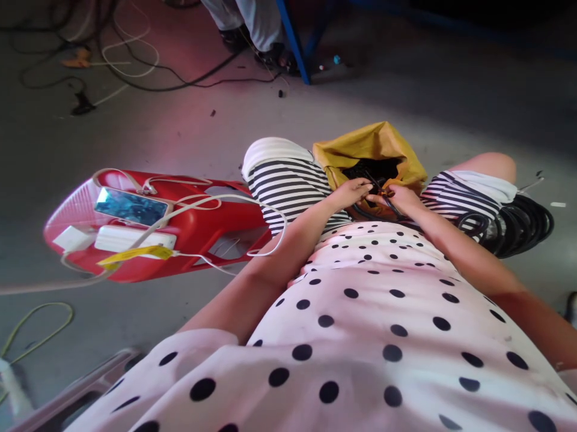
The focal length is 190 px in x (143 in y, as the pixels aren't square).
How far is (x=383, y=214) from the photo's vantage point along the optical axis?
581mm

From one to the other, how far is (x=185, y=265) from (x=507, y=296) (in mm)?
687

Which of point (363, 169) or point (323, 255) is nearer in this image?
point (323, 255)

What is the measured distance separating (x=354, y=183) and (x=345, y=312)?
0.34 meters

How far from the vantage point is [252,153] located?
16.94 inches

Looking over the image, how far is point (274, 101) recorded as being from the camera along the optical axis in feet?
3.13

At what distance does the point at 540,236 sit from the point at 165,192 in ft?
4.80

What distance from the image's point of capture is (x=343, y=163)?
687 mm

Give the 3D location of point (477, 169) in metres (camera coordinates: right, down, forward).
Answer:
(0.403, -0.136, 0.311)

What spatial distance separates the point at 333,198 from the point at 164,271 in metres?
0.47

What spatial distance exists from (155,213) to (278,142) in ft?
1.07

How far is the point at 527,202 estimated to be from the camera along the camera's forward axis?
23.08 inches

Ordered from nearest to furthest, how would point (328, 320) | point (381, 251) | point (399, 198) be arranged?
1. point (328, 320)
2. point (381, 251)
3. point (399, 198)

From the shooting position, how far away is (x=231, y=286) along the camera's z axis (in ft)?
0.93

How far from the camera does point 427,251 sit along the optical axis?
0.26 metres

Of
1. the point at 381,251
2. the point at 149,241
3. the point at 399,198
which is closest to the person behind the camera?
the point at 381,251

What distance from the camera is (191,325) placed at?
0.23 meters

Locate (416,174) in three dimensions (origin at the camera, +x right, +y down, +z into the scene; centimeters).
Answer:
(41.8, -18.6, 53.8)

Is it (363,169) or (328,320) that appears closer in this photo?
(328,320)

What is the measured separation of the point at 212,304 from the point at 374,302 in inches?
7.54

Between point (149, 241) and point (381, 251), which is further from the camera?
point (149, 241)

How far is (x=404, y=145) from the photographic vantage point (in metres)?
0.53

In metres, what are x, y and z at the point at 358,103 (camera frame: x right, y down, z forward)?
(0.320, -0.702, 0.834)
